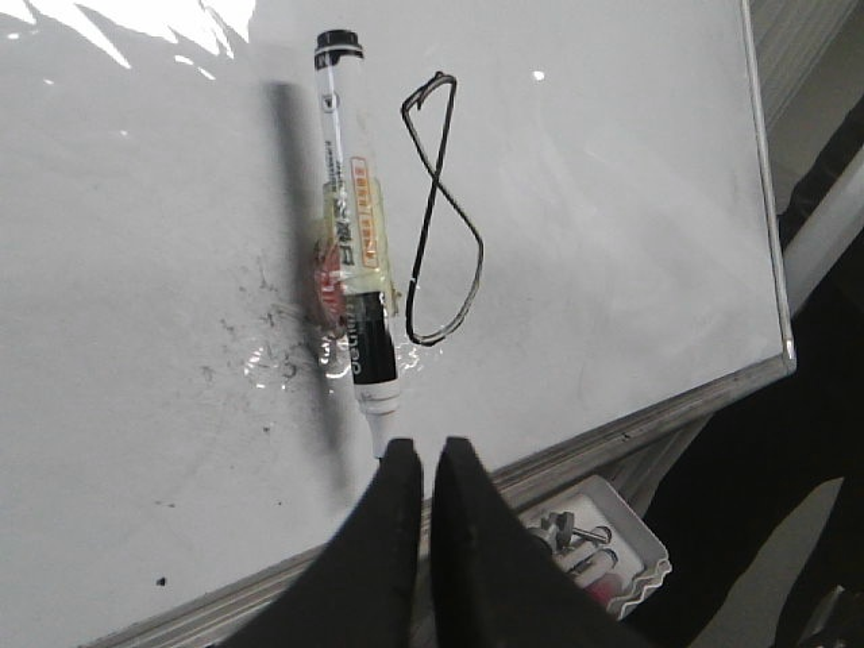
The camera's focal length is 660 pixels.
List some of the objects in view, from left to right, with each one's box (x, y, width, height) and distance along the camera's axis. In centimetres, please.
- white marker pen: [315, 30, 85, 428], 20.4 cm
- white plastic basket: [528, 475, 144, 145], 55.6 cm
- white marker pen: [556, 526, 56, 45], 51.7 cm
- white marker pen: [571, 549, 47, 40], 51.8 cm

